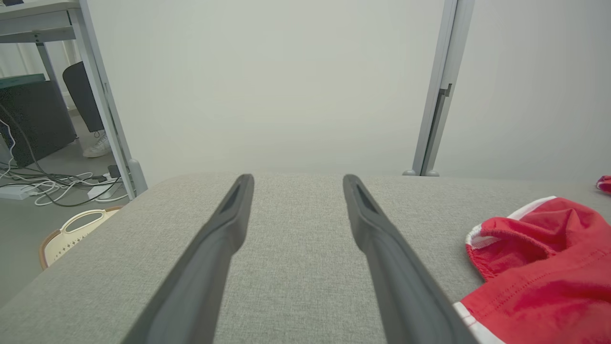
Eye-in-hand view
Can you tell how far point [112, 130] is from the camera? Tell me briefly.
Roughly 86.3 centimetres.
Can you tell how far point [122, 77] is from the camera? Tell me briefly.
Roughly 68.3 centimetres.
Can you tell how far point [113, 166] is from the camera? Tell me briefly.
Roughly 109.7 centimetres.
